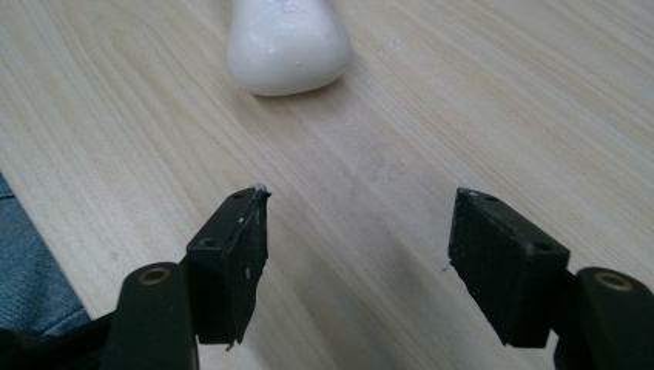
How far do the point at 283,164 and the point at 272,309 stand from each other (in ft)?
0.187

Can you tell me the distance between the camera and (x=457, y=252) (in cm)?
9.4

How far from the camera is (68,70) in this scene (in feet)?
0.508

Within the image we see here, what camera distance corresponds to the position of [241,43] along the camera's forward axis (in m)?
0.131

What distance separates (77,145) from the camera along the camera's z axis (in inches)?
5.57

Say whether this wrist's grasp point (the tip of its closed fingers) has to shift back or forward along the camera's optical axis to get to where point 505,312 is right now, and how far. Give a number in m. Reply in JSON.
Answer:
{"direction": "back", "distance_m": 0.039}

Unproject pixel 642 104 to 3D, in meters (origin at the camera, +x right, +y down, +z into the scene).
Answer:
(0.149, -0.038, 0.157)

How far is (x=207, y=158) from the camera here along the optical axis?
14.1 cm

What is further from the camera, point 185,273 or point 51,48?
point 51,48

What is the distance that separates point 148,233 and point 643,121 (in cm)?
22.2

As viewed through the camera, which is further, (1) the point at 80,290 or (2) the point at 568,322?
(1) the point at 80,290

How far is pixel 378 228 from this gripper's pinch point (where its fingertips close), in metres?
0.025

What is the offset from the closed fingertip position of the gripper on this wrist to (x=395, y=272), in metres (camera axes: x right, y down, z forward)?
(0.017, 0.026, 0.014)

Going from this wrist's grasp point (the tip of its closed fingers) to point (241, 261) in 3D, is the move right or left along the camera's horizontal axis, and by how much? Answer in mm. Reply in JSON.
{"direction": "left", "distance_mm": 28}

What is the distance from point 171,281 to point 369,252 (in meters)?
0.080

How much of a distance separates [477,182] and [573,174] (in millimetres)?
43

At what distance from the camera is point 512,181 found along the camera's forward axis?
0.461 ft

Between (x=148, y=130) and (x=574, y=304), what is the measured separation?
6.11 inches

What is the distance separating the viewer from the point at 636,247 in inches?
5.21

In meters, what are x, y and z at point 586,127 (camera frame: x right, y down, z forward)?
(0.119, -0.026, 0.151)

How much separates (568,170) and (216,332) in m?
0.152

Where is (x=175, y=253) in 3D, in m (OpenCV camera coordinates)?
(-0.057, 0.026, 0.126)

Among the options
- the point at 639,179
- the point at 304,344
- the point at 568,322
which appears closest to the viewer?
the point at 568,322

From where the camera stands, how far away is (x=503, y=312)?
74mm

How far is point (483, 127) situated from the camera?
150mm

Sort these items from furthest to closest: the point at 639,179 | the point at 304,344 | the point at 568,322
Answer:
the point at 639,179 → the point at 304,344 → the point at 568,322

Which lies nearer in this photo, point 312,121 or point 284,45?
point 284,45
